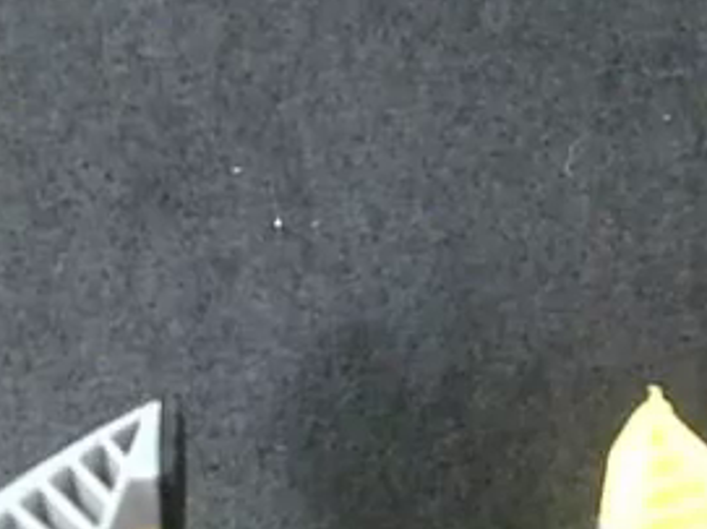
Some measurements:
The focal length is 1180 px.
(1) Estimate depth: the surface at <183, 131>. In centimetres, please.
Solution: 16.0 centimetres
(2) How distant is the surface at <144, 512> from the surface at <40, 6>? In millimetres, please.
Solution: 86 millimetres
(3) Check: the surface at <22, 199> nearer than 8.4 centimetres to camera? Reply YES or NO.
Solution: NO
